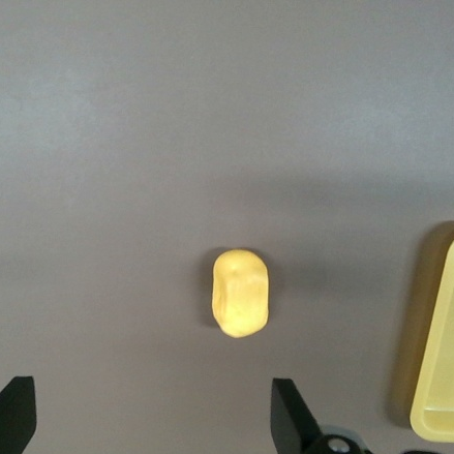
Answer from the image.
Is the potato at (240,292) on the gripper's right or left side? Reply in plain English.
Hmm, right.
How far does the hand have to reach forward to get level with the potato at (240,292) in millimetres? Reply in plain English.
Still 222 mm.
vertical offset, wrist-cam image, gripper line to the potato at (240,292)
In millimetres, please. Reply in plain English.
Shift 5 mm up to line up.
